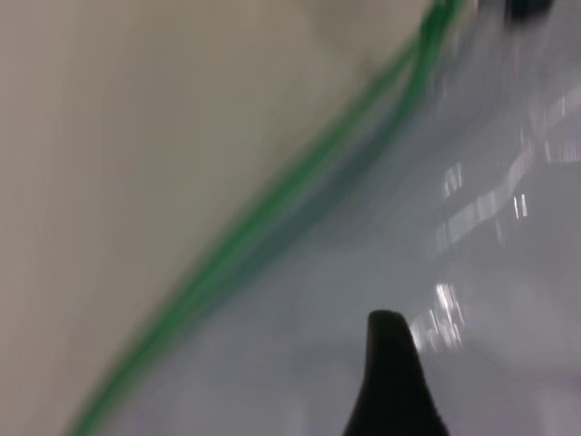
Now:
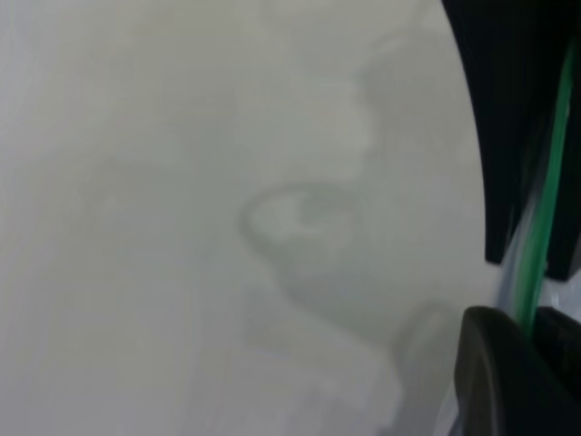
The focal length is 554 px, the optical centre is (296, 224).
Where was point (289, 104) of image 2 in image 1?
out of view
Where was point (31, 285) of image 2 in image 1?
[86, 115]
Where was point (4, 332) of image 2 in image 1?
[69, 156]
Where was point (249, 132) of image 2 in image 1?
out of view
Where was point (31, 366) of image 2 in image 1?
[95, 183]
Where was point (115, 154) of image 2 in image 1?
out of view
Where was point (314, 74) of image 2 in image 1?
out of view
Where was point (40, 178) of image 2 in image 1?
[82, 15]
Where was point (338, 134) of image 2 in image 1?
out of view
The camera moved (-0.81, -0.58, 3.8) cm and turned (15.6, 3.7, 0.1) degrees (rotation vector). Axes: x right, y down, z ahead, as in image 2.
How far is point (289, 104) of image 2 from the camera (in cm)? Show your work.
Same point in image 1: out of view, so can't triangulate
Depth by eye ≈ 35.5 cm
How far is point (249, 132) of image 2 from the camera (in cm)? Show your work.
Same point in image 1: out of view, so can't triangulate
Depth by eye ≈ 34.6 cm
